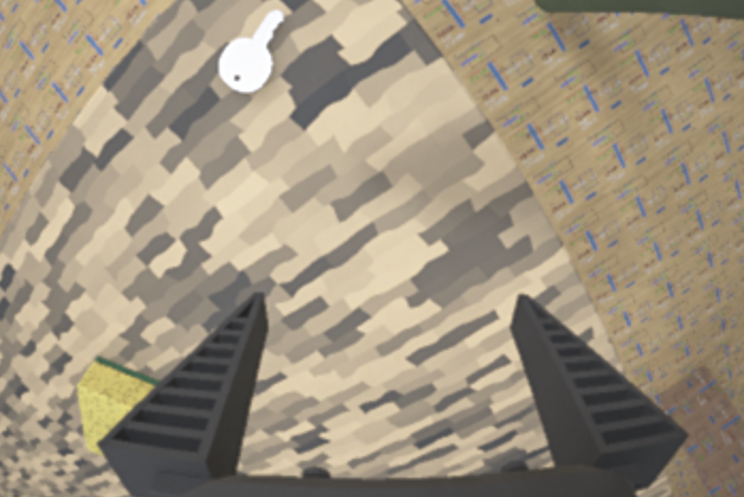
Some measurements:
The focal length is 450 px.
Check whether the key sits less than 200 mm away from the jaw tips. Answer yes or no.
yes

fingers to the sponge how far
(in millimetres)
250

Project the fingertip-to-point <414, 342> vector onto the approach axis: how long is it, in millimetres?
104

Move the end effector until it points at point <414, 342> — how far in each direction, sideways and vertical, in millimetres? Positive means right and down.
(24, 103)

